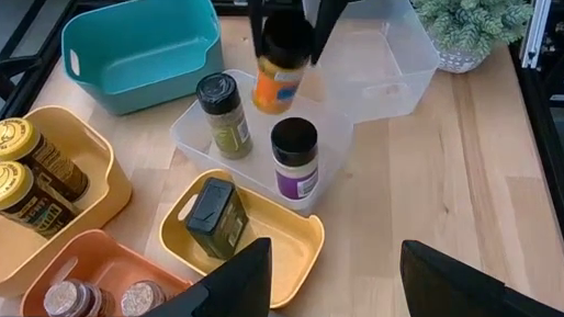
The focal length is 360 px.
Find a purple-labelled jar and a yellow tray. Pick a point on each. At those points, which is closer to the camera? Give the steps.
Purple-labelled jar: pixel (293, 136), depth ≈ 33.6 cm
Yellow tray: pixel (295, 233), depth ≈ 40.0 cm
Compare the depths: 33.6 < 40.0
Closer: purple-labelled jar
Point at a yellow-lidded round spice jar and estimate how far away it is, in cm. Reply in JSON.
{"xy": [14, 142], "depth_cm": 35.3}
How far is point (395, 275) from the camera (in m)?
0.382
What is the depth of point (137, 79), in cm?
54.2
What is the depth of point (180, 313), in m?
0.061
